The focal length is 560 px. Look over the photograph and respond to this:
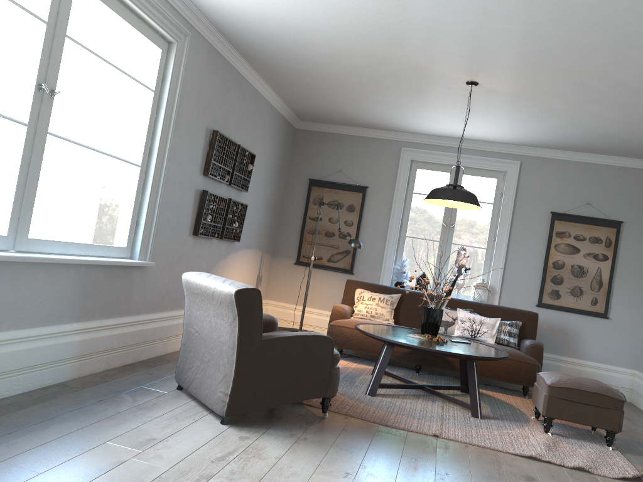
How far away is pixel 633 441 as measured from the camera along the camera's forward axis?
4410 mm

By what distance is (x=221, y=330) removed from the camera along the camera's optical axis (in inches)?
129

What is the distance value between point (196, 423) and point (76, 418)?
0.62 meters

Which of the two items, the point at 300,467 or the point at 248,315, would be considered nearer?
the point at 300,467

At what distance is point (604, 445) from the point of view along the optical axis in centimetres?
408

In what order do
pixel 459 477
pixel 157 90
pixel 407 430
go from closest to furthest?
pixel 459 477, pixel 407 430, pixel 157 90

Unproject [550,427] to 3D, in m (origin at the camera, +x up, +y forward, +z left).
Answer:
(-1.39, 4.08, -1.68)

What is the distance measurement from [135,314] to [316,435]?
5.90ft

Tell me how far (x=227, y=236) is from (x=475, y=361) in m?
2.65

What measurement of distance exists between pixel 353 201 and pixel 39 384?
456cm

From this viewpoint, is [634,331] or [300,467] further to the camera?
[634,331]

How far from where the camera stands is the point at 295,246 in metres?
7.27

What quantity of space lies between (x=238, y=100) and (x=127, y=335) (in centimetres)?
254

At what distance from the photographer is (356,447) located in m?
3.14

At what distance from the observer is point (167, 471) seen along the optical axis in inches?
95.0

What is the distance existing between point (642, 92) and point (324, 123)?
12.4 ft

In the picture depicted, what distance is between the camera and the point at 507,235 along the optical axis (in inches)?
262

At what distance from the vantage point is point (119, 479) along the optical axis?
226 centimetres

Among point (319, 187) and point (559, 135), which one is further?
point (319, 187)

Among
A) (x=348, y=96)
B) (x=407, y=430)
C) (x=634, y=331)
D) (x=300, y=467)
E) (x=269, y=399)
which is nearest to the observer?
(x=300, y=467)

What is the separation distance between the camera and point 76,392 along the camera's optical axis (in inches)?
129

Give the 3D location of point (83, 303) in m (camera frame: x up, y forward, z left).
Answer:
(-0.43, 3.59, 1.54)

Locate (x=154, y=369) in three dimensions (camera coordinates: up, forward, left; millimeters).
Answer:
(-978, 4106, 1234)
